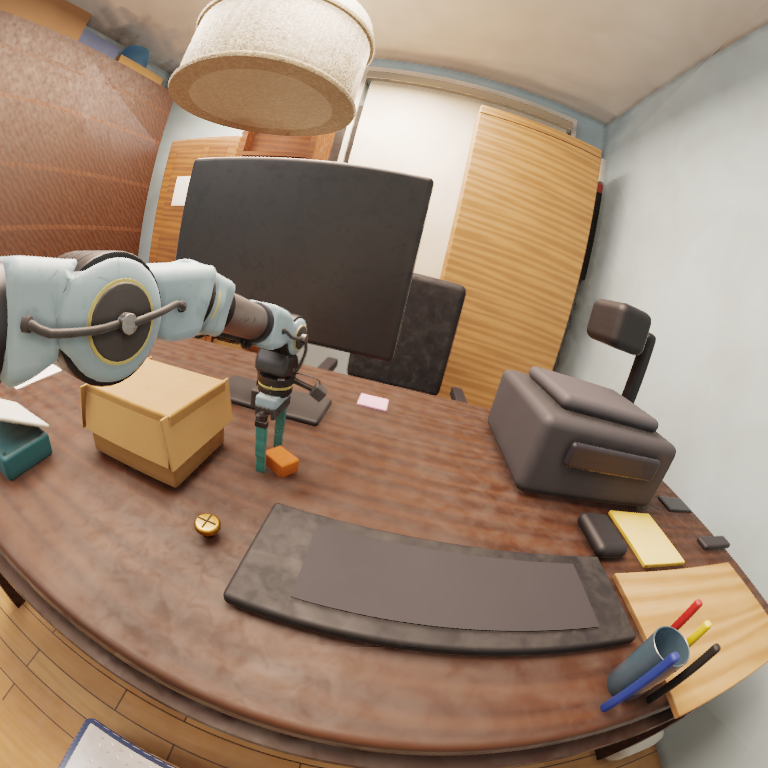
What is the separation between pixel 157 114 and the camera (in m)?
1.635

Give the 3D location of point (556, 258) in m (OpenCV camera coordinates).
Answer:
(1.079, -0.785, 1.806)

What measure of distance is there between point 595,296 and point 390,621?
2.434 meters

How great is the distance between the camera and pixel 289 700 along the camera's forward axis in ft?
0.735

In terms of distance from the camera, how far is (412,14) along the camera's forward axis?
3.931ft

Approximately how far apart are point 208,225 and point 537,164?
1.930 meters

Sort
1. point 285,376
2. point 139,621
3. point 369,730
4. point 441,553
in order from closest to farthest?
point 369,730 < point 139,621 < point 441,553 < point 285,376

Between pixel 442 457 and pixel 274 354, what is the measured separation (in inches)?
18.73

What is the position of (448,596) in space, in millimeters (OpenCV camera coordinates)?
(86, 284, 380)

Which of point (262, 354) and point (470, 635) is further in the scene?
point (262, 354)

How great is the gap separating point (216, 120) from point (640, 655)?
94.92 inches

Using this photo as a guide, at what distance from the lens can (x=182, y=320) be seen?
266 millimetres

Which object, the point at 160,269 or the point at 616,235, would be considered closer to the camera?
the point at 160,269

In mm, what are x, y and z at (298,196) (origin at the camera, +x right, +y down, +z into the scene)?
(-204, -447, 696)

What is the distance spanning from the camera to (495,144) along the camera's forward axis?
161.8cm

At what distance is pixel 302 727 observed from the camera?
19.8 cm

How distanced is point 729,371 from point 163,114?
12.966 feet

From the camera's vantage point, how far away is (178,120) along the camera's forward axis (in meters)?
2.042

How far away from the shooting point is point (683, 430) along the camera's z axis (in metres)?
1.035

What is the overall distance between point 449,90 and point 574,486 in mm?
2675

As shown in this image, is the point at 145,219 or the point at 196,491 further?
the point at 145,219

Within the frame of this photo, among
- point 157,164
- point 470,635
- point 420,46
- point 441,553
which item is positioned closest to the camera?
point 470,635

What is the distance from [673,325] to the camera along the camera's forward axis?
47.03 inches
